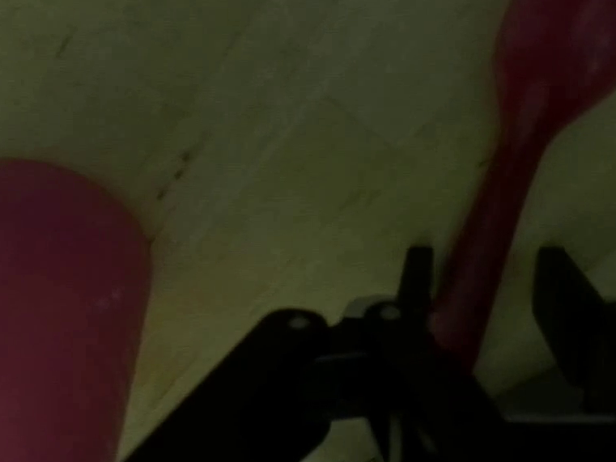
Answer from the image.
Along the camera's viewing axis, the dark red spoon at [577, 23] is 11.8 cm out.
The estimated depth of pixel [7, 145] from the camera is 15.2 cm.
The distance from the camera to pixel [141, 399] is 20.9 cm.
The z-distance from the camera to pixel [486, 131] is 14.3 cm.
